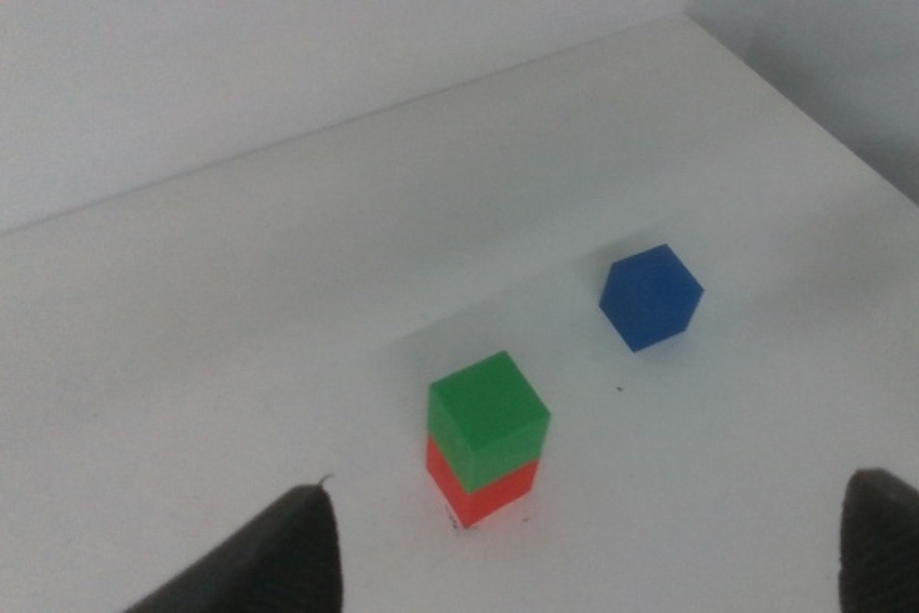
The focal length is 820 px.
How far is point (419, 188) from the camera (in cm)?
67.9
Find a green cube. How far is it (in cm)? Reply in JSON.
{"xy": [486, 410], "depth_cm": 45.0}
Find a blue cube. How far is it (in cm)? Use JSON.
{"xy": [654, 291], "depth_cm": 58.1}
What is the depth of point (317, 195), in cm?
66.2
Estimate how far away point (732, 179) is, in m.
0.72
